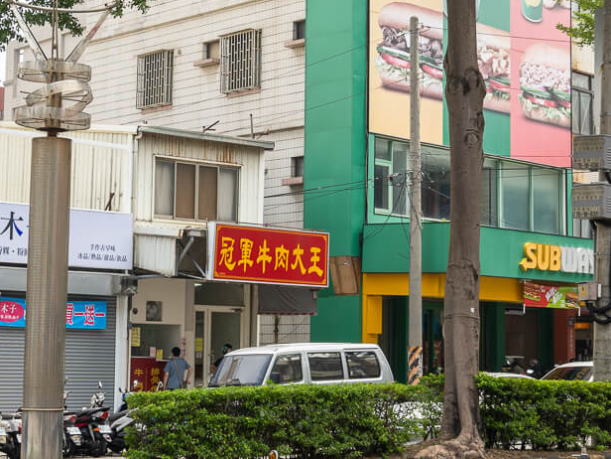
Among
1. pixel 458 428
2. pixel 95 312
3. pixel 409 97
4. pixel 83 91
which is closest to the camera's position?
pixel 83 91

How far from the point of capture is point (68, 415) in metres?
18.4

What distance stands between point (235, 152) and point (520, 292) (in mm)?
8572

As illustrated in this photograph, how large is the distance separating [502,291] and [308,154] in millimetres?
6136

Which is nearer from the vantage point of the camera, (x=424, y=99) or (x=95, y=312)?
(x=95, y=312)

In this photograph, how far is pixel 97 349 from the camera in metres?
23.5

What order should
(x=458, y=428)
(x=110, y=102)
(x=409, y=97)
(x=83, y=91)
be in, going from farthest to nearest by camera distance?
1. (x=110, y=102)
2. (x=409, y=97)
3. (x=458, y=428)
4. (x=83, y=91)

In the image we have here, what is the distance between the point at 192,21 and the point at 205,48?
912 mm

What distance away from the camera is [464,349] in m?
14.4

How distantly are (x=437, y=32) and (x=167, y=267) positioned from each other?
34.5ft

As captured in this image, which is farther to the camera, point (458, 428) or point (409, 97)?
point (409, 97)

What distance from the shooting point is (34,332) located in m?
11.4

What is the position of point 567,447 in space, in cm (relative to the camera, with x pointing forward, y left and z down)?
(1527, -346, 287)

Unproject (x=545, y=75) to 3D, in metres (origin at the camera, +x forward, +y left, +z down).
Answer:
(33.28, -6.91, -4.45)

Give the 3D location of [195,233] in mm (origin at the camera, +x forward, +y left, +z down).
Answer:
(24197, 2311, 94)

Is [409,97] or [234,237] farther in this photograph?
[409,97]

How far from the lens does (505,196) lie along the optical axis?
106ft

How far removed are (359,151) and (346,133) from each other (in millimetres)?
544

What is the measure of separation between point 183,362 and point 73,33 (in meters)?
7.90

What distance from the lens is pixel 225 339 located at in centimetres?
2770

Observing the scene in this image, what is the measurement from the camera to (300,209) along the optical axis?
29483mm

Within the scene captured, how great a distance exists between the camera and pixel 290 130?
2982 cm

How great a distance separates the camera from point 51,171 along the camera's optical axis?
458 inches
